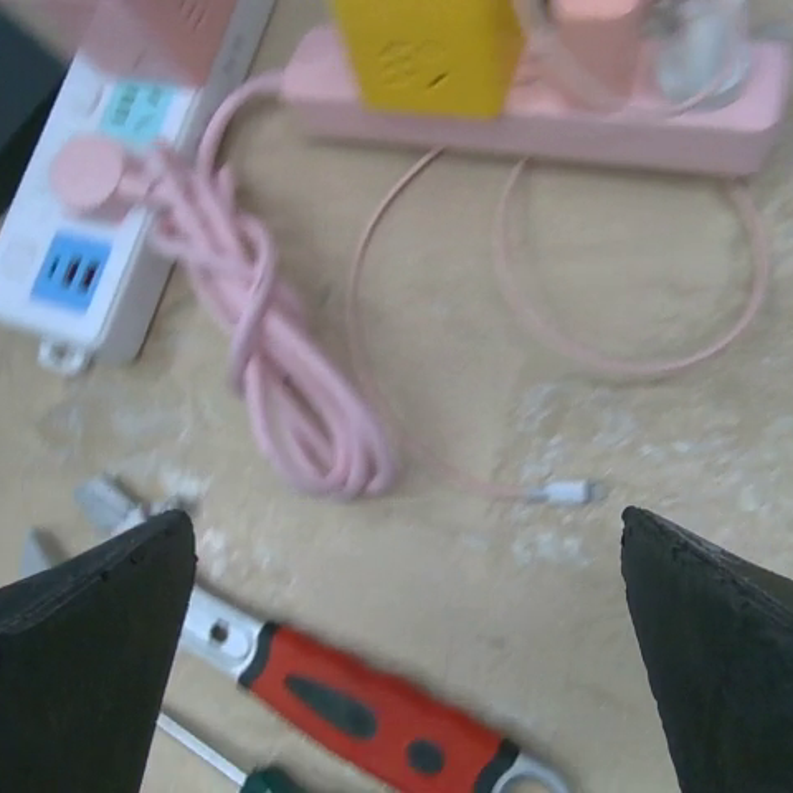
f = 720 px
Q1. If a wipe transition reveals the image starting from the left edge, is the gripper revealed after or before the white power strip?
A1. after

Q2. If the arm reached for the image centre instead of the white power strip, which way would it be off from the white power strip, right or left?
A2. right

